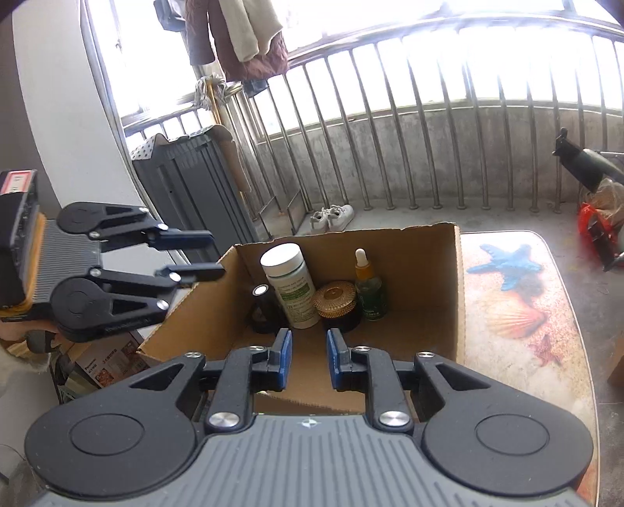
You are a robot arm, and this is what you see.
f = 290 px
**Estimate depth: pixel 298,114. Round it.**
Somewhere near 168 centimeters.

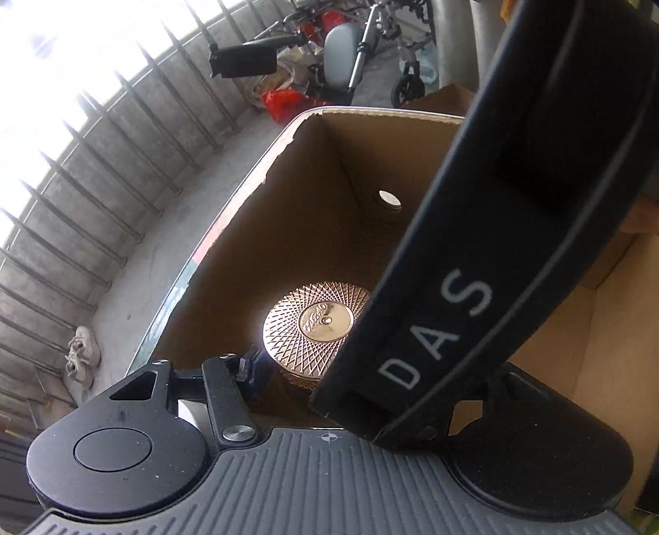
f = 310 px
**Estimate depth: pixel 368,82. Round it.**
Somewhere near 127 centimeters.

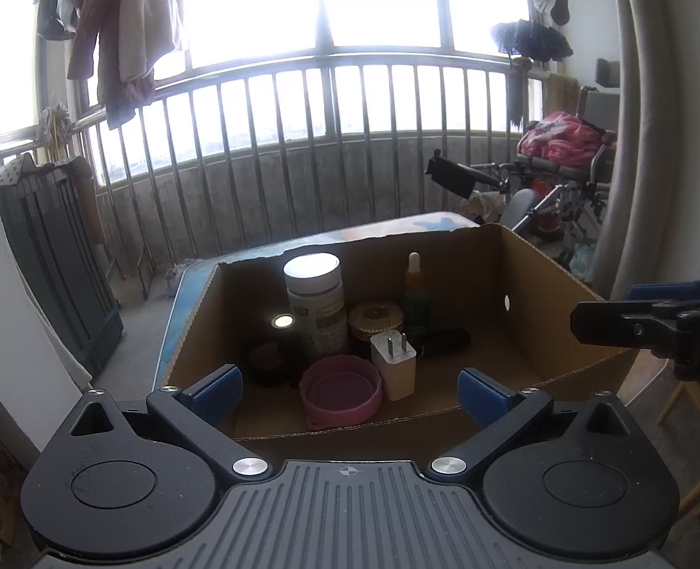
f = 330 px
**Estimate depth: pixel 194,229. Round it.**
Somewhere near 181 centimeters.

